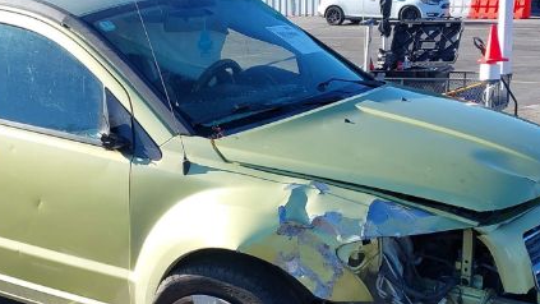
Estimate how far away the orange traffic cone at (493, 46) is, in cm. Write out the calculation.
Opposite edges: (494, 23), (494, 63)
Real span ≈ 36.0 cm
Span in pixels = 63 - 23 = 40 px
Focal length ≈ 860 px
Depth = focal length * real span / span in pixels = 860 * 36.0 / 40 = 774.0 cm
